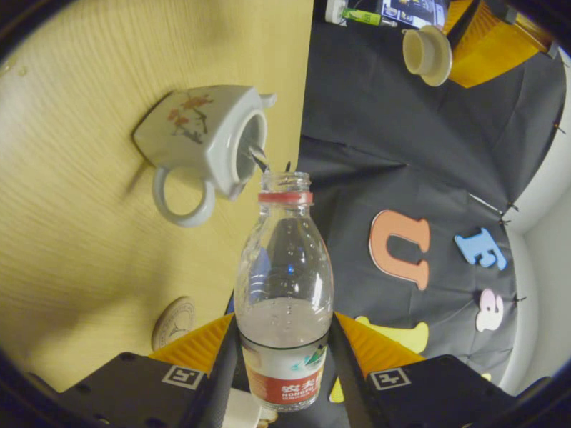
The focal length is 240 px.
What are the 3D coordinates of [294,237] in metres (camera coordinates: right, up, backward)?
(0.005, -0.014, -0.116)

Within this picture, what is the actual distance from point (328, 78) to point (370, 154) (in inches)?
19.12

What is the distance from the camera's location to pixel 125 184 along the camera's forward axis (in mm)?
141

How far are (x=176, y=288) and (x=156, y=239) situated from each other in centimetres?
9.2

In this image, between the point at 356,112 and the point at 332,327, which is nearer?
the point at 332,327

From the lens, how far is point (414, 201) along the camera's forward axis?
3.103 feet

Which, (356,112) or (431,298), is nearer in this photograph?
(431,298)

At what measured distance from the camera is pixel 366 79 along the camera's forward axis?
31.65 inches

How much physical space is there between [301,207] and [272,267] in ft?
0.127

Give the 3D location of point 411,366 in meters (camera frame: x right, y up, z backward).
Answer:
(0.050, -0.069, -0.061)

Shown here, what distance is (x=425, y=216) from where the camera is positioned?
0.906 metres

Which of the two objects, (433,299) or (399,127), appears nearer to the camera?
(433,299)

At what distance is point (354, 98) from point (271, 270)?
1.058m

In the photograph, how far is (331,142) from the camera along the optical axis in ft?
3.608

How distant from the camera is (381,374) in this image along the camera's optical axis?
2.41 inches

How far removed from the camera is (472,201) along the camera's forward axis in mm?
1066

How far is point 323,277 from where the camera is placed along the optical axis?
11.4 cm

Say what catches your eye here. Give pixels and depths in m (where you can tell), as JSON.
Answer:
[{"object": "lid", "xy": [427, 56]}, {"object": "teapot", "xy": [204, 146], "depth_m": 0.114}, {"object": "water bottle", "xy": [283, 290]}]
